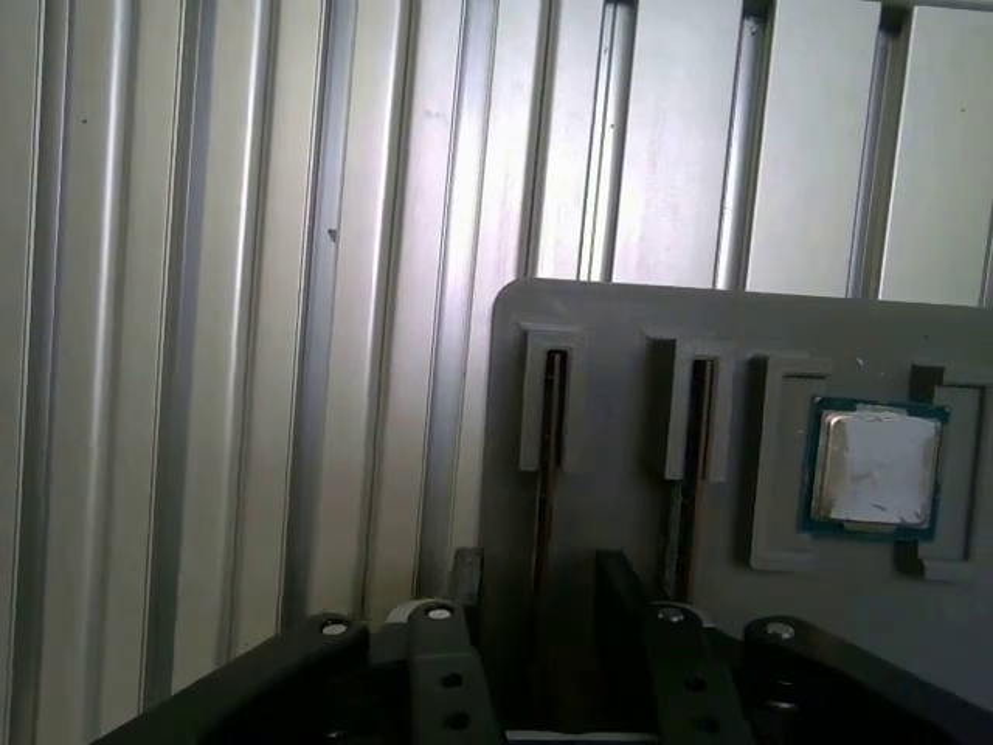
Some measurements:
Q1. To pick up the processor chip, how wide is it across (centimetres)? Just the number.
A1. 3.5

Q2. How far away from the viewer does the processor chip sit (centimetres)? Just the number.
A2. 16.0

